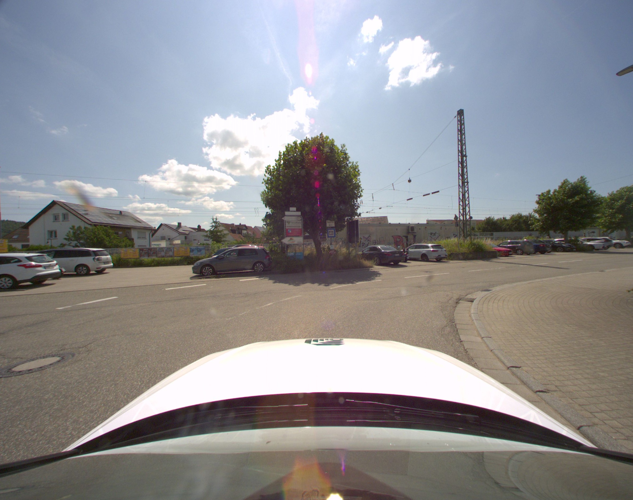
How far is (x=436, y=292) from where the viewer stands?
301 inches

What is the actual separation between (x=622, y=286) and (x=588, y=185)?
93.7 feet

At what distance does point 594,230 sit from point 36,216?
92.9 metres

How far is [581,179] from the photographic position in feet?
90.5

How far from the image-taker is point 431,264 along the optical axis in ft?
54.8

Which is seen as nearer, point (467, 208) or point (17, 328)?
point (17, 328)

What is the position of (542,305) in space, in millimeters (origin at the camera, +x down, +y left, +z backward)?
(1303, -5178, -5543)

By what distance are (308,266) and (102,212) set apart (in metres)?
50.1

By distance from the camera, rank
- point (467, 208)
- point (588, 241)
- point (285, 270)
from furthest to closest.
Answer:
point (588, 241)
point (467, 208)
point (285, 270)

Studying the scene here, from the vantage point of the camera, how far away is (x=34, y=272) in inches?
403

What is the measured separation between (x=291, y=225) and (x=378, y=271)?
5892 millimetres

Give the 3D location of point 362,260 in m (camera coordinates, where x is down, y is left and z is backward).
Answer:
(0.74, -2.70, -15.53)

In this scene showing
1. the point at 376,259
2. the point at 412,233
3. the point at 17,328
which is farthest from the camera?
the point at 412,233

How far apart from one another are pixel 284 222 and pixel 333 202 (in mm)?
4005

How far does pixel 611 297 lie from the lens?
5.96 meters

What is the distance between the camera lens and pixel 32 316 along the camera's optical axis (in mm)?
5993

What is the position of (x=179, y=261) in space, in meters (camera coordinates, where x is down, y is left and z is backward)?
(1.10, 12.37, -20.71)

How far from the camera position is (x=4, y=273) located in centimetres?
980

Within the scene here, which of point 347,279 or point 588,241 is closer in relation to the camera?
point 347,279

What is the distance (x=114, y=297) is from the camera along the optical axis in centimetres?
813

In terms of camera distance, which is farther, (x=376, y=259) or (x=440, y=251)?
(x=440, y=251)

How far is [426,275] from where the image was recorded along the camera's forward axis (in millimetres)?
11363

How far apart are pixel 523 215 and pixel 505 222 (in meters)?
10.8
